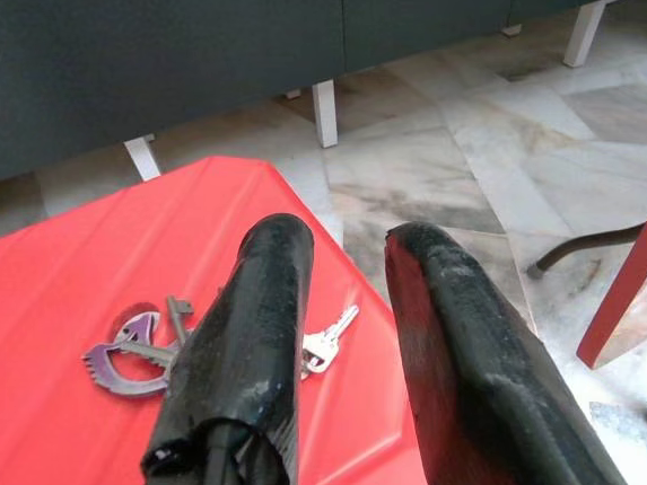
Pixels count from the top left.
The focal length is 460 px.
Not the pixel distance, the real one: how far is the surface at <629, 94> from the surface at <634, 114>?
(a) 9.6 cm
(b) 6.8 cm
a
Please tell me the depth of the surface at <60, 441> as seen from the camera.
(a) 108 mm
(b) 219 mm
b
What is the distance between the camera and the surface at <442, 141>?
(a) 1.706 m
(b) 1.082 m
b
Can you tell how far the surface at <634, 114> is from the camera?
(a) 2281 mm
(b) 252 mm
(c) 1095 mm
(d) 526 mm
c
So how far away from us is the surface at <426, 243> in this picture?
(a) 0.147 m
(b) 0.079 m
b
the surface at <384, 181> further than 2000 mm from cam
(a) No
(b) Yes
a
